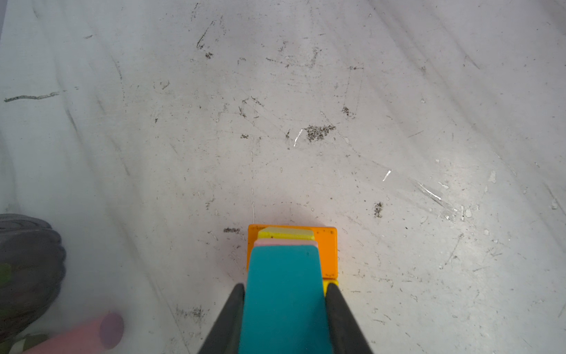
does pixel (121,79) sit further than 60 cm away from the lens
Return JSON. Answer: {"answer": false}
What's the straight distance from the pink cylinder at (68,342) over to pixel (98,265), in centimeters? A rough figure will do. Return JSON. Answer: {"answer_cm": 6}
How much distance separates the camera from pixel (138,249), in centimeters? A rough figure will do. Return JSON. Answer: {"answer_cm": 23}
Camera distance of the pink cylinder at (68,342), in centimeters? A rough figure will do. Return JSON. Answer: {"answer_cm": 20}
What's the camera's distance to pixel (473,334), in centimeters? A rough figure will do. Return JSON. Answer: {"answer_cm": 18}
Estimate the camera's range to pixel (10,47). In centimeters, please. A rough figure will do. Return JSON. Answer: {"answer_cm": 28}
